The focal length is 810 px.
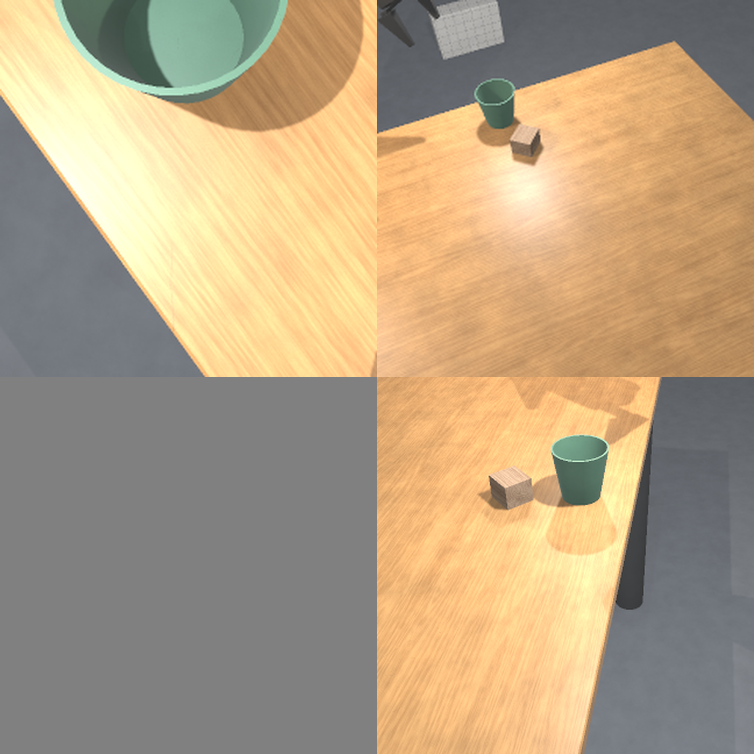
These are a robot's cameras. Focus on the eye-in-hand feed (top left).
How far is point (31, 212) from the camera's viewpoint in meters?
1.180

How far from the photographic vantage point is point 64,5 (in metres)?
0.320

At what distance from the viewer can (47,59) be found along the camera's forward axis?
40.5 centimetres

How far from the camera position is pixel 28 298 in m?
1.169

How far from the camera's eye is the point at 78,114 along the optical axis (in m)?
0.402

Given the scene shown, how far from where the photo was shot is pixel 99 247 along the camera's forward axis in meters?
1.170

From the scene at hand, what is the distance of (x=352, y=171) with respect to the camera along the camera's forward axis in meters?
0.392

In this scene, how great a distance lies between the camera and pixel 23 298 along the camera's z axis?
46.05 inches
